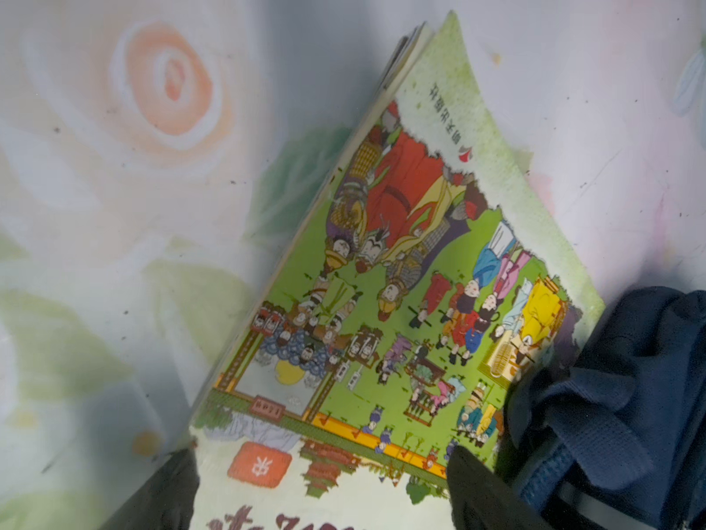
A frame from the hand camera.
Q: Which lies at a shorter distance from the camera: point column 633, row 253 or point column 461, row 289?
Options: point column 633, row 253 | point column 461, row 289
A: point column 461, row 289
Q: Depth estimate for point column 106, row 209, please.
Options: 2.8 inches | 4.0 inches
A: 2.8 inches
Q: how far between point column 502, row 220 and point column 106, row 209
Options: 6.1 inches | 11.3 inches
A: 6.1 inches
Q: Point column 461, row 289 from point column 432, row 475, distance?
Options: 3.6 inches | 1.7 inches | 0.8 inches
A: 3.6 inches
